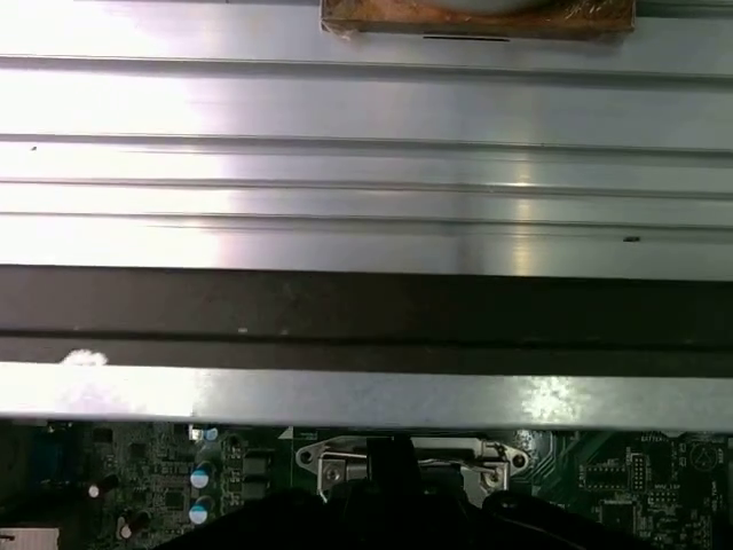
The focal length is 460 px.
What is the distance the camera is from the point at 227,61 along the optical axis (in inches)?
9.04

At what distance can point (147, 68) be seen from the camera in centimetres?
22.9

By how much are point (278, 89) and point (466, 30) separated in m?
0.100

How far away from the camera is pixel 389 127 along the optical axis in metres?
0.231

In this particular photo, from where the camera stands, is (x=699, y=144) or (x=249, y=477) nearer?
(x=249, y=477)

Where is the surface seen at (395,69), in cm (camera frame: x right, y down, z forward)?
(1.6, -10.7, 23.1)

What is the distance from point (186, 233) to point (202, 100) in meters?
0.068

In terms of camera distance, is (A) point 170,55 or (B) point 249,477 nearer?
(B) point 249,477

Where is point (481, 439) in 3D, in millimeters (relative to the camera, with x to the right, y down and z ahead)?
(52, 70, 199)

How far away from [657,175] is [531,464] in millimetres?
162

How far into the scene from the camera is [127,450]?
0.654 feet

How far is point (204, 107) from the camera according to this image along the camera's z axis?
229 millimetres

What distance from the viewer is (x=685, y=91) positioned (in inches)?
9.22

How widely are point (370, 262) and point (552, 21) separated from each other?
5.98 inches

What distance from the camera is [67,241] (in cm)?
22.9

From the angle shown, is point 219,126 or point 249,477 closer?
point 249,477

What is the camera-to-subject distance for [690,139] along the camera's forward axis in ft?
0.768

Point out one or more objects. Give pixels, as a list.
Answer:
- case wall [367, 311]
